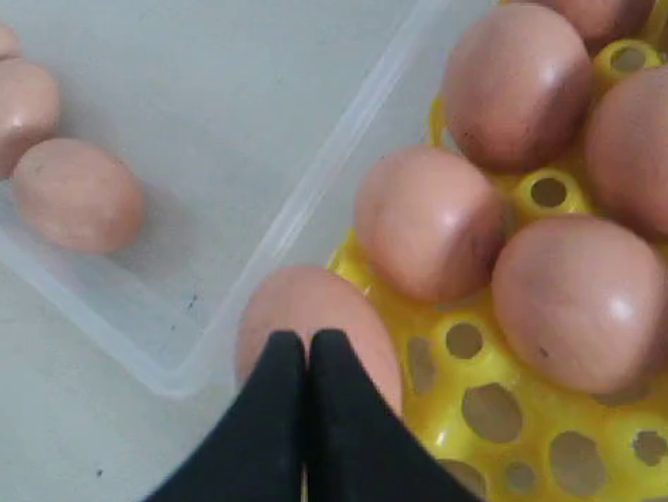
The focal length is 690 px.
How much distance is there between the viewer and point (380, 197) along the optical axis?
18.8 centimetres

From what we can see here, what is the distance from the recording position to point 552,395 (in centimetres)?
18.7

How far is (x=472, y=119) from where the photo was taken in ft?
0.676

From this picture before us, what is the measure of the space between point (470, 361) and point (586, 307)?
0.037 m

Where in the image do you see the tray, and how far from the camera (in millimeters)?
(535, 386), 188 millimeters

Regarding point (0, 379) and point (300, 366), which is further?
point (0, 379)

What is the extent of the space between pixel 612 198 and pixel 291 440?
139mm

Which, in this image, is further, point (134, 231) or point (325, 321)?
point (134, 231)

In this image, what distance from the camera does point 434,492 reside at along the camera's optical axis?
76mm

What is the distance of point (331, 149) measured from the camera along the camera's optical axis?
10.74 inches

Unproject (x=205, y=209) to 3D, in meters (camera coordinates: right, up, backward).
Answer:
(-0.053, 0.016, -0.285)

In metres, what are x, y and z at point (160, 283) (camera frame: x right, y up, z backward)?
(-0.070, -0.013, -0.281)

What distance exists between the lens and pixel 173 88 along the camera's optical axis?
0.310 metres

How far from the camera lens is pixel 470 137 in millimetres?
210

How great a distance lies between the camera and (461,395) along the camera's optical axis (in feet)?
0.638

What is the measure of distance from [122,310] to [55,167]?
0.064 metres

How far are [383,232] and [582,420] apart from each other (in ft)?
0.221

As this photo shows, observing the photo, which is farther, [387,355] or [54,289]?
[54,289]
